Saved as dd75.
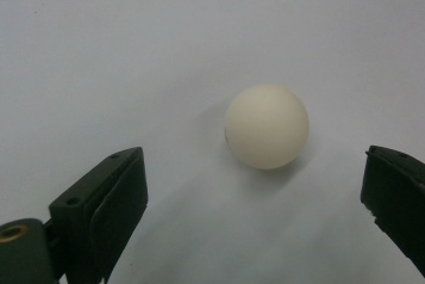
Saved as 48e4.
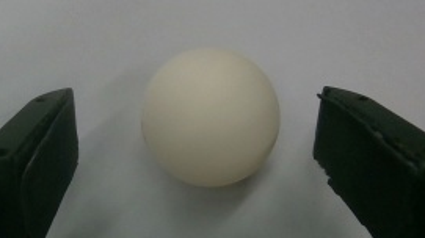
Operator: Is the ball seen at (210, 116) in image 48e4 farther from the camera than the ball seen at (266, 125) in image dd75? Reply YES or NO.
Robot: NO
